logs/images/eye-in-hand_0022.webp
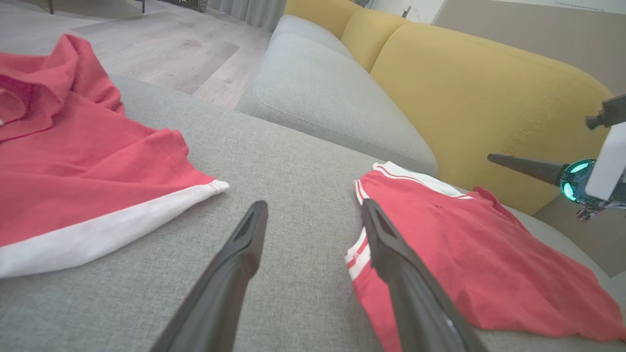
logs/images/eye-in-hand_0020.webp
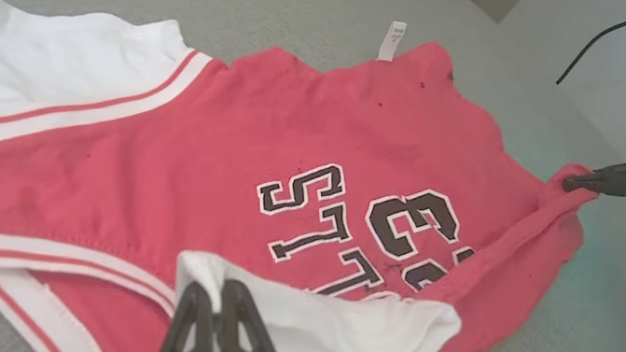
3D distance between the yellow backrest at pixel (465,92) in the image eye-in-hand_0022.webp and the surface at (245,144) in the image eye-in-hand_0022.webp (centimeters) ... 72.0
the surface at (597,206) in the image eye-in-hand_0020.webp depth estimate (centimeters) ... 51.9
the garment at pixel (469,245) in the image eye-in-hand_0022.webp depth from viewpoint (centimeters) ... 25.4
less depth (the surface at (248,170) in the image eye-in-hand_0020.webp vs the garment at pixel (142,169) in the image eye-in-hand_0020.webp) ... garment at pixel (142,169) in the image eye-in-hand_0020.webp
